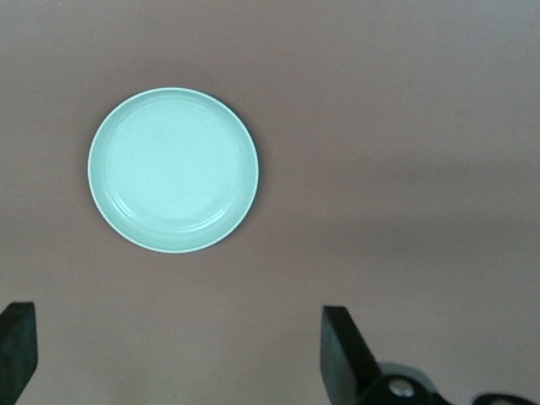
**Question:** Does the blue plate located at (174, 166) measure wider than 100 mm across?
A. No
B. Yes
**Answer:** B

